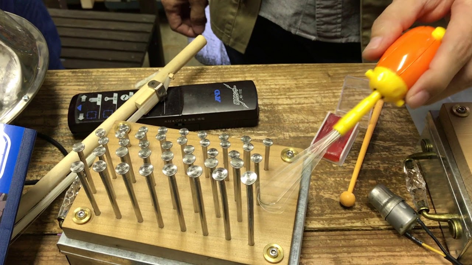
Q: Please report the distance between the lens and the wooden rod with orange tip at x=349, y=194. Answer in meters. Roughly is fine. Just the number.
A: 0.49
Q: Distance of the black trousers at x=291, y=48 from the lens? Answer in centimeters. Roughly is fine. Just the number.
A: 75
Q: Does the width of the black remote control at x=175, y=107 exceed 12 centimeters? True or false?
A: False
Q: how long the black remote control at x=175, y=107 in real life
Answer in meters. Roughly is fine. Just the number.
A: 0.22
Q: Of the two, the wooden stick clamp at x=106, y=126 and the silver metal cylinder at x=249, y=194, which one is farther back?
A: wooden stick clamp
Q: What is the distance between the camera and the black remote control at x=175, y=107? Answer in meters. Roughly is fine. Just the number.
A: 0.56
